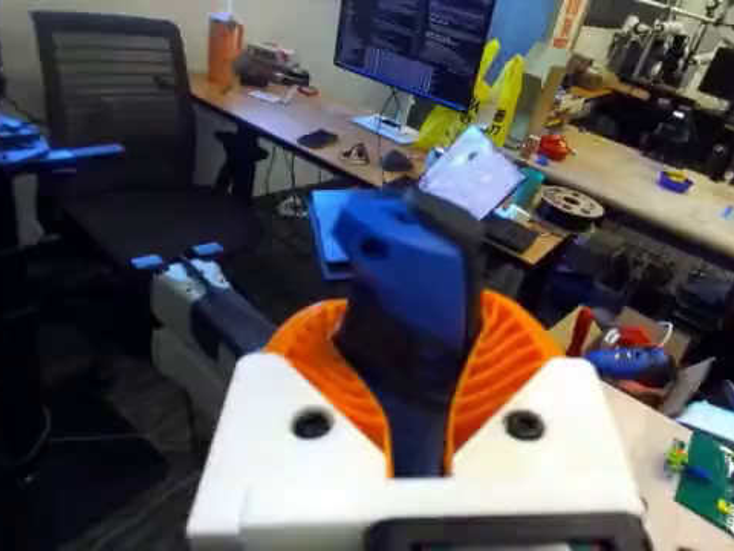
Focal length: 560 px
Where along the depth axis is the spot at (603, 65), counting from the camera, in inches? 190.2 in, roughly.
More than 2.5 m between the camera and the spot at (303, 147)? no
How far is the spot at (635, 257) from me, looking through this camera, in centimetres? Approximately 269.8 cm.
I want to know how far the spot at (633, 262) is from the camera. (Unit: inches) That's 105.8 in.
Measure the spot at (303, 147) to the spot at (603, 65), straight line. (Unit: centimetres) They're about 410.6 cm apart.
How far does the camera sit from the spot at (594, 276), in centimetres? Roughly 268.4 cm.
